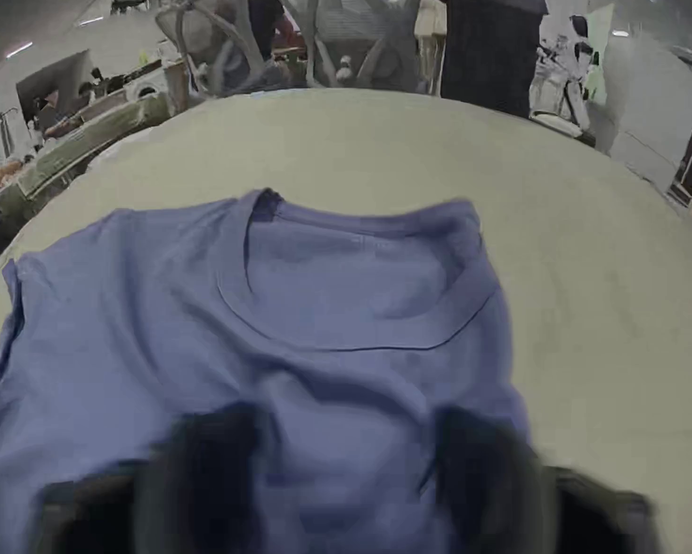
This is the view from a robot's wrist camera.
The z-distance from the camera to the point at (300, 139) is 31.3 cm.
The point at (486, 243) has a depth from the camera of 16.9 cm.
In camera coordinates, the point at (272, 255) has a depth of 15.9 cm.
